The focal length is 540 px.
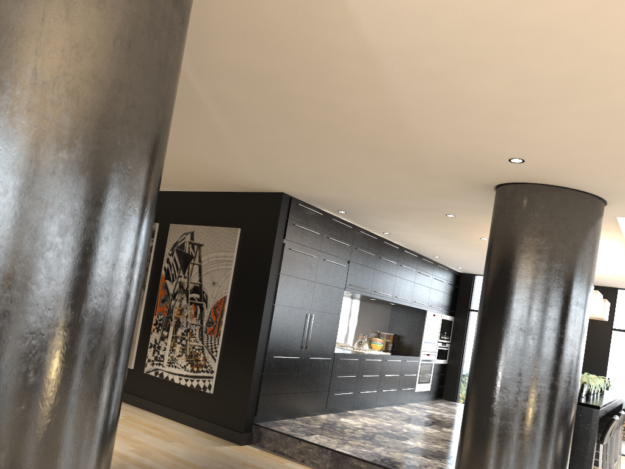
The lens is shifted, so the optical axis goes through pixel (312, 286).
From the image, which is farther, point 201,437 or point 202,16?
point 201,437

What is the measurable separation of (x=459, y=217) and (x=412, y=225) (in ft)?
3.16

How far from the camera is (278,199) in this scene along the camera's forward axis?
584 centimetres

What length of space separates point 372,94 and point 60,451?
97.0 inches

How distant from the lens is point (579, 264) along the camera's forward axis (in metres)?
4.06

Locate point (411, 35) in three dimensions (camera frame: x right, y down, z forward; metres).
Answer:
(0.42, -1.06, 2.28)

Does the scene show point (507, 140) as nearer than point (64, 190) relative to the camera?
No

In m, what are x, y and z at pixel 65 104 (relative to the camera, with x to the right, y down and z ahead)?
(-0.46, -0.34, 1.01)

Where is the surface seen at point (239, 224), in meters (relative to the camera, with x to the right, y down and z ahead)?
(-0.83, -0.70, 6.11)

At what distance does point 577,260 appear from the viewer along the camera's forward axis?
13.3 ft

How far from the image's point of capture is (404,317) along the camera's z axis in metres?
9.64

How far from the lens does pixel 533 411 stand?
396 cm

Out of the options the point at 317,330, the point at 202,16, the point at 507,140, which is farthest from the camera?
the point at 317,330

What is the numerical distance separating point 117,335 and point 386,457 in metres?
4.56

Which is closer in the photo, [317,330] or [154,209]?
[154,209]

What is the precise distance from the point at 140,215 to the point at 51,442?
1.63 ft

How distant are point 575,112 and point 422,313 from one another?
22.6 ft

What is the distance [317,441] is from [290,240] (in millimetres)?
2160

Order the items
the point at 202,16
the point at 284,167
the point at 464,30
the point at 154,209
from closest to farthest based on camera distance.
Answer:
the point at 154,209 < the point at 464,30 < the point at 202,16 < the point at 284,167

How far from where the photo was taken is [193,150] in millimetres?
4708

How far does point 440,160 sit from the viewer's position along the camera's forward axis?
3.88 metres

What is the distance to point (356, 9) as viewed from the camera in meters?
2.15

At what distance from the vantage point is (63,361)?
3.44 feet
